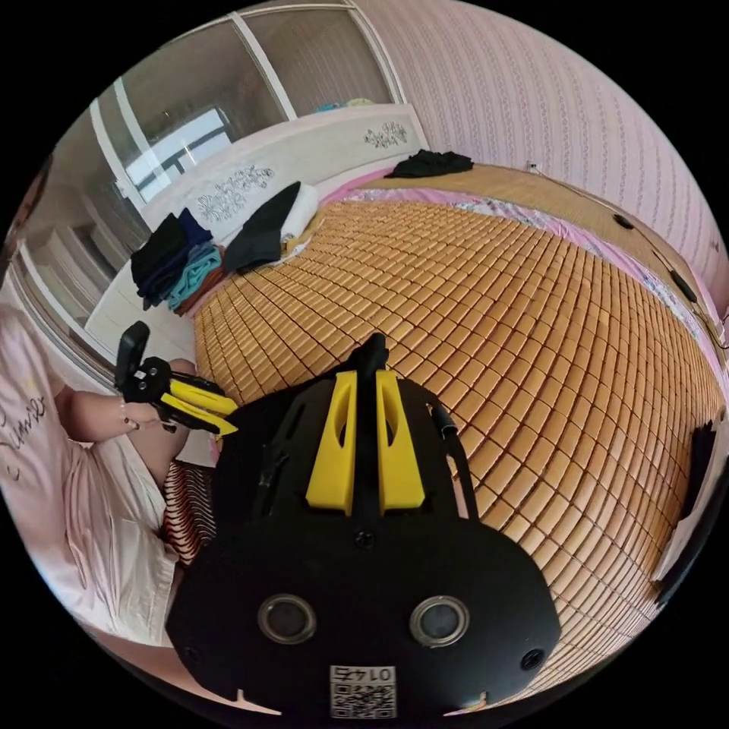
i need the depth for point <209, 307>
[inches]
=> 25.2
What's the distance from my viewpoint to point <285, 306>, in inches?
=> 21.1
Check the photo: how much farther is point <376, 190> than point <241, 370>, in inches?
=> 26.8
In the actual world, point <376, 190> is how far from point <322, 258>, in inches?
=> 37.7
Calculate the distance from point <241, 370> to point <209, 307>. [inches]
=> 16.7
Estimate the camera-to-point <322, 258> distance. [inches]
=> 25.9
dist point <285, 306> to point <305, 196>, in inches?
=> 24.9
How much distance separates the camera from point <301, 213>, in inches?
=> 29.2
